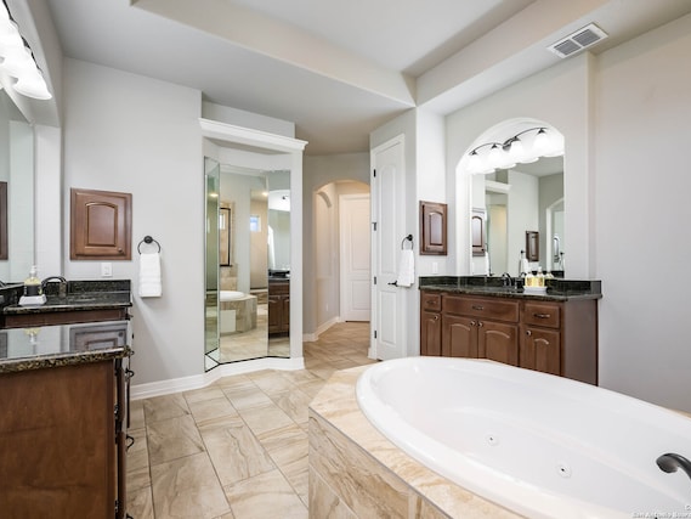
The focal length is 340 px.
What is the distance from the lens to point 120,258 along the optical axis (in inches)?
109

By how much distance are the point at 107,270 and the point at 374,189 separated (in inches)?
111

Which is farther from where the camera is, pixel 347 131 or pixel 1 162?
pixel 347 131

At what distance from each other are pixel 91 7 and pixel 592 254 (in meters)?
3.80

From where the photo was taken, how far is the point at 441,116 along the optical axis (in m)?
3.72

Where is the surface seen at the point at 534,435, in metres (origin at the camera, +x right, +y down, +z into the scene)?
(0.89, 0.83, 1.60)

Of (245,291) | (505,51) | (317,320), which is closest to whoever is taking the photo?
(505,51)

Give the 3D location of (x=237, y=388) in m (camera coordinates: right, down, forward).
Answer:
(-0.97, 1.16, 3.07)

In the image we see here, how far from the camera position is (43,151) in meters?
2.44

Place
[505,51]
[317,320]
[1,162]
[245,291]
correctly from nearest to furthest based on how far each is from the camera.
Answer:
[1,162] → [505,51] → [245,291] → [317,320]

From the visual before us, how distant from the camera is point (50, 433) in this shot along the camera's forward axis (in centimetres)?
101

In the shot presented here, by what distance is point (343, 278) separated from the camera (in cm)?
658

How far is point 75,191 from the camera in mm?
2608

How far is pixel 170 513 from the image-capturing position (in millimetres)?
1542

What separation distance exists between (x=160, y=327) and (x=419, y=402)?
2.26m

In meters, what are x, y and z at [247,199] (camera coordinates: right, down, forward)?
(-1.03, -0.63, 3.59)

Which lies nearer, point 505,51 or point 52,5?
point 52,5

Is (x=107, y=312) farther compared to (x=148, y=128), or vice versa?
(x=148, y=128)

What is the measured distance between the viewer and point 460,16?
8.49ft

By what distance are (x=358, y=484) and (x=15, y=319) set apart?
201 cm

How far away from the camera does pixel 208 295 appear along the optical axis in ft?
10.6

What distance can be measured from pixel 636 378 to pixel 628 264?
807 millimetres

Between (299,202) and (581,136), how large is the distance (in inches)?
102
